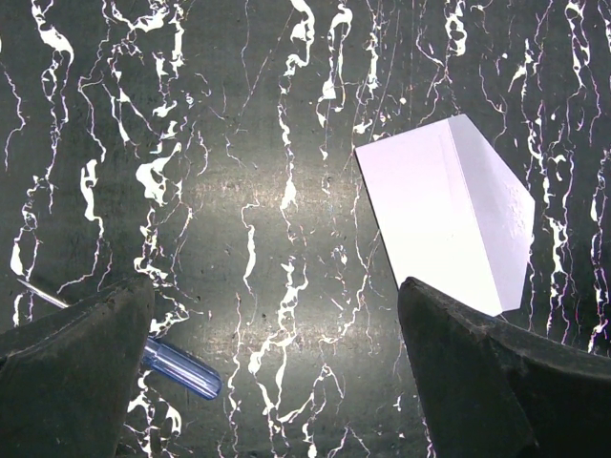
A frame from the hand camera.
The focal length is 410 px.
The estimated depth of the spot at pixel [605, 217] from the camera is 51 centimeters.
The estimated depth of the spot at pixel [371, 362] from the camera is 42 centimeters.
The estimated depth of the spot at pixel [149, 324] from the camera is 14 centimeters.
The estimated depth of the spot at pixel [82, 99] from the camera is 34 centimeters.
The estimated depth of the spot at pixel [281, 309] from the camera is 40 centimeters.
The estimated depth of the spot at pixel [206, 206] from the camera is 37 centimeters.
